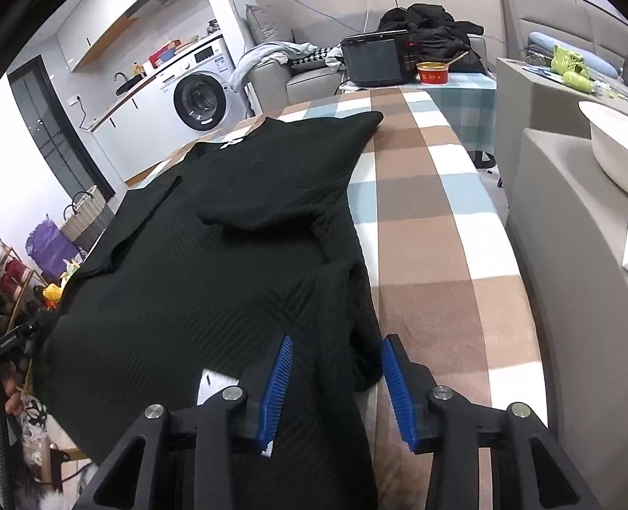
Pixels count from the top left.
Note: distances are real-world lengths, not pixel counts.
* **measured distance point <167, 462> to point <145, 104>:** 304.8 centimetres
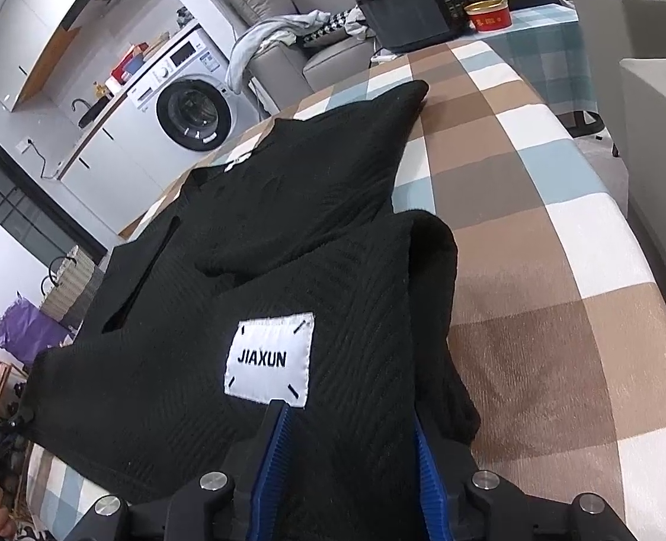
* **measured distance point <580, 218> to point <245, 249>:** 25.1 centimetres
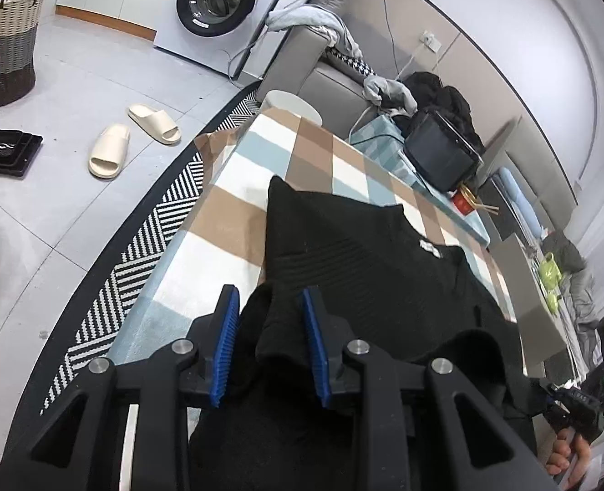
* **measured distance point <212, 13> to point <395, 24>:** 158.3 centimetres
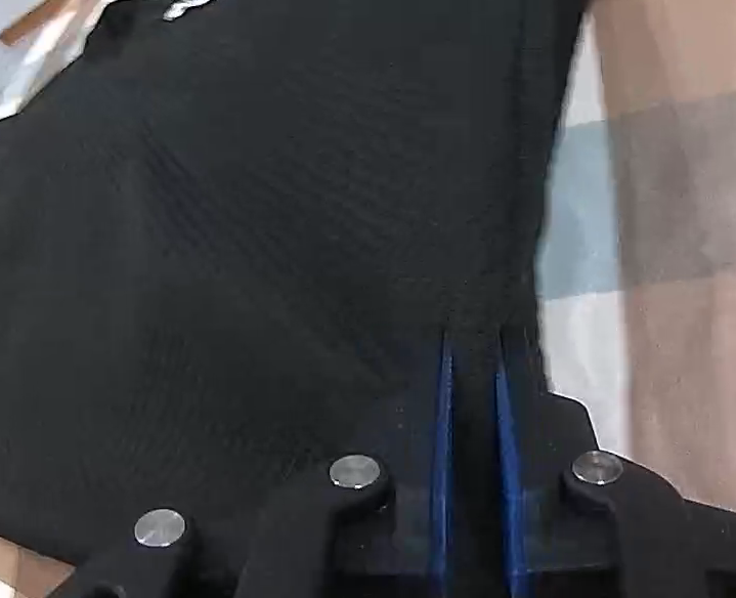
* **measured distance point <7, 419> to point <611, 359>:** 27.7 centimetres
